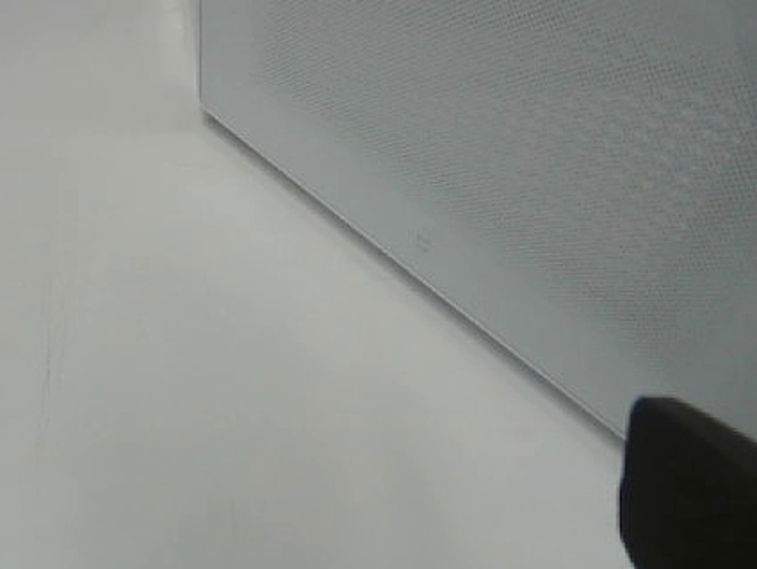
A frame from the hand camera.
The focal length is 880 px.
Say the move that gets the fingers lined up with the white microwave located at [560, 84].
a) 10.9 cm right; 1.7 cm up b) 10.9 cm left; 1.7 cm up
a)

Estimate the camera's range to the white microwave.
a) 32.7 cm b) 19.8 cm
a)

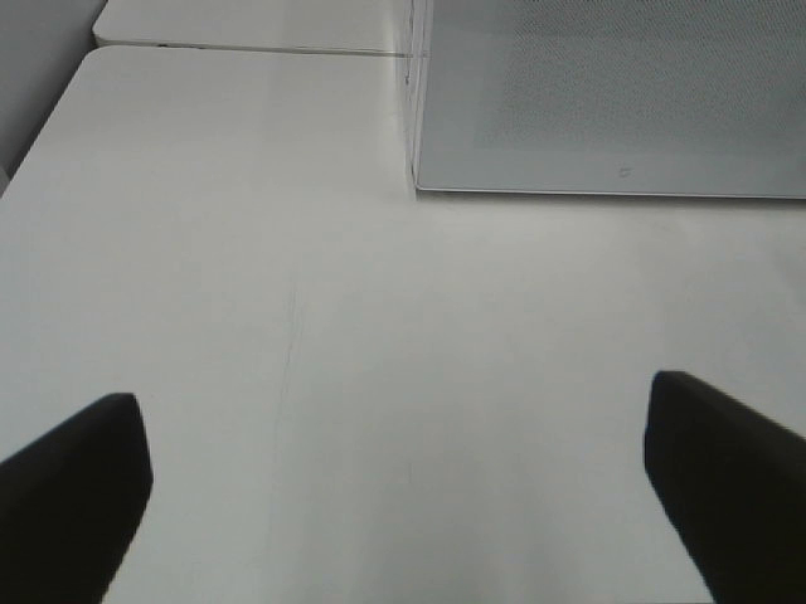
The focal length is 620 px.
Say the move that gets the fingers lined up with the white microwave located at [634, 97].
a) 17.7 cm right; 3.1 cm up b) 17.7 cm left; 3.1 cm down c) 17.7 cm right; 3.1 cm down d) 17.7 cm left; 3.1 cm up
a)

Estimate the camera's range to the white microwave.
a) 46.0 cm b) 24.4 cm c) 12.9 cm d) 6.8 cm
a)

